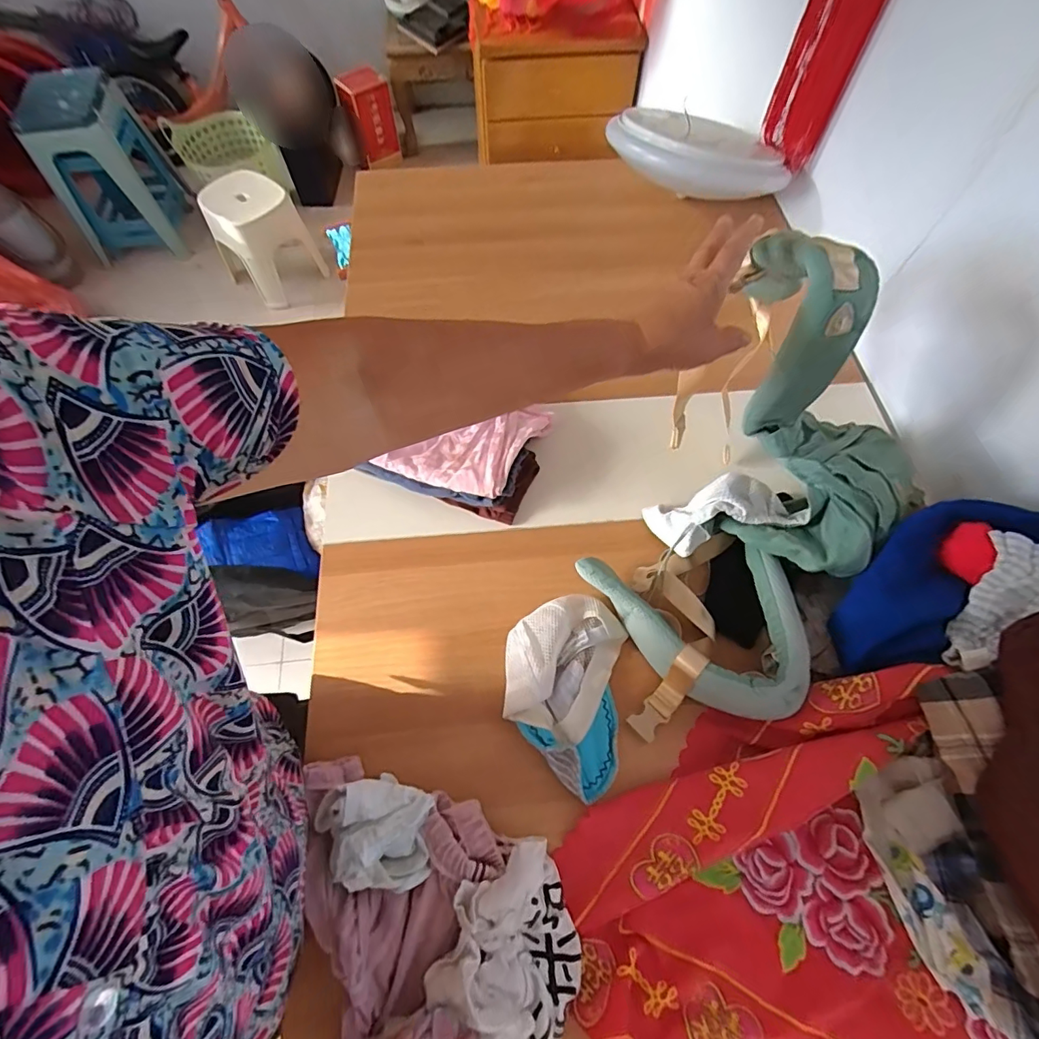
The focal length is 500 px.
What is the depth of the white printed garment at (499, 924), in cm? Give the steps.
Opposite edges: (514, 840), (514, 1038)
Real span ≈ 17.1 cm
Span in the image = 1038 - 840 = 198 px
Depth = focal length × real span / span in the image = 500 × 17.1 / 198 = 43.2 cm
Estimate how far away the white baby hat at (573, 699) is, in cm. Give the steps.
Opposite edges: (595, 598), (581, 802)
Real span ≈ 22.5 cm
Span in the image = √((595 - 581)² + (802 - 598)²) = 204 px
Depth = focal length × real span / span in the image = 500 × 22.5 / 204 = 55.1 cm
